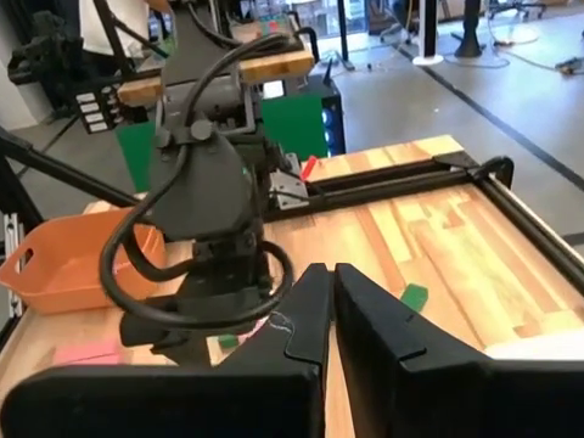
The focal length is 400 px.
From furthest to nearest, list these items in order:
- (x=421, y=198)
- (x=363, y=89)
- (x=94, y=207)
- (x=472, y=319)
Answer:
1. (x=363, y=89)
2. (x=94, y=207)
3. (x=421, y=198)
4. (x=472, y=319)

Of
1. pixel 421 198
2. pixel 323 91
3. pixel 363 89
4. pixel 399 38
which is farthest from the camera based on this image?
pixel 399 38

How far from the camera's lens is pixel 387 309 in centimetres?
7.6

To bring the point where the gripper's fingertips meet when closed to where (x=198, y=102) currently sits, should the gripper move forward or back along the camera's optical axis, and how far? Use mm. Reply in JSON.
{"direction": "forward", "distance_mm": 191}

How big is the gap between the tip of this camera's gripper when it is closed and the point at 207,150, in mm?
151

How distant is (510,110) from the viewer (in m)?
2.778

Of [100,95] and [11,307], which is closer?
[11,307]

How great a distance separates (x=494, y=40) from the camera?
4068 millimetres

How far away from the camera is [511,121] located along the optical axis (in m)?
2.653

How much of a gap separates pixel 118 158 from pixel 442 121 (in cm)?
242.3

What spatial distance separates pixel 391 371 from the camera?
6.2 cm

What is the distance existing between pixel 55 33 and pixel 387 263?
5.591 ft

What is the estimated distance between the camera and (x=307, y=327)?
0.228 ft

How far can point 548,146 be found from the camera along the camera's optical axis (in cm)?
230.5

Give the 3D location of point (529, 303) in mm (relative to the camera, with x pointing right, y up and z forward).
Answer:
(276, -98, 451)

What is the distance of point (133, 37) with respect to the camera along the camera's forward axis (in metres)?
1.568

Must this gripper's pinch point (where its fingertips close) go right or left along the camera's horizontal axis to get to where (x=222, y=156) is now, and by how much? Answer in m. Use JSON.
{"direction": "left", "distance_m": 0.054}

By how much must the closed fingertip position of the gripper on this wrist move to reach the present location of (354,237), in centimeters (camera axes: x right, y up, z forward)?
(8.2, -1.0, 48.8)

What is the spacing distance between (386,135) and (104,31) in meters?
1.838

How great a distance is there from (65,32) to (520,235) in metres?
1.863

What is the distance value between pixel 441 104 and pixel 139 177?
2393mm

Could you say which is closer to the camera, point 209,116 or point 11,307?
point 209,116

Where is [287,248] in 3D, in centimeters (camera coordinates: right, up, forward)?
(-0.6, -4.5, 60.4)

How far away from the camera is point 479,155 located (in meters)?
2.341

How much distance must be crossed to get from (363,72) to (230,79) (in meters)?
4.020

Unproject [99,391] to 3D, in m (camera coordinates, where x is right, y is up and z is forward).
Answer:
(-0.017, -0.015, 0.035)

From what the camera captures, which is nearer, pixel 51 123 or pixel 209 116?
pixel 209 116
